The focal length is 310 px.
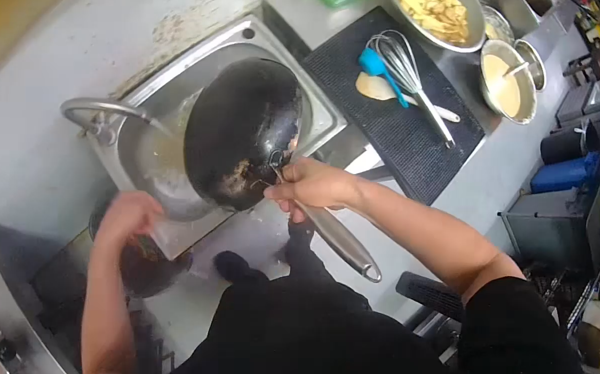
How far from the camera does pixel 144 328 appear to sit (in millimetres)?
1017

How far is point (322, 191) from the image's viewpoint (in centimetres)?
37.9

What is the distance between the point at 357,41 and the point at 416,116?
21.4 centimetres

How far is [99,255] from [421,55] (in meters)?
0.788

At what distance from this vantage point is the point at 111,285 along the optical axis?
14.27 inches

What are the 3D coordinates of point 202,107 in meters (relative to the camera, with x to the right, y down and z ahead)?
(-0.165, -0.135, 0.493)

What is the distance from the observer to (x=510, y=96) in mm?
668

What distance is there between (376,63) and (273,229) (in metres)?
0.944

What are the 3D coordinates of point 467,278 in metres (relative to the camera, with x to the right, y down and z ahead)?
(0.198, 0.107, 0.310)

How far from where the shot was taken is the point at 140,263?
996 mm

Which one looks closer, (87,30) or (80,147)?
(87,30)

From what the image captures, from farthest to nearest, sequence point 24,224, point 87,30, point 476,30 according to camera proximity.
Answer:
point 476,30 > point 24,224 > point 87,30

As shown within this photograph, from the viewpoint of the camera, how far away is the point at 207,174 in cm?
48.6

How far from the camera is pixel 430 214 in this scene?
346 mm

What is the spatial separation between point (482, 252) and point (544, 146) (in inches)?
87.44

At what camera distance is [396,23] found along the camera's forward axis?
667 mm

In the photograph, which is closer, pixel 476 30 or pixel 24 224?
pixel 24 224

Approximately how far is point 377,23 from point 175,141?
0.572 m

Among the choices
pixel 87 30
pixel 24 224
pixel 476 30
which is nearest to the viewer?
pixel 87 30

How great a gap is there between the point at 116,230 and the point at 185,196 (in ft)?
1.097

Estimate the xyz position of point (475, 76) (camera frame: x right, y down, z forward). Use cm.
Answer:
(49.8, -29.7, 71.5)

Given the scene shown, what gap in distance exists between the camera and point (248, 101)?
435mm
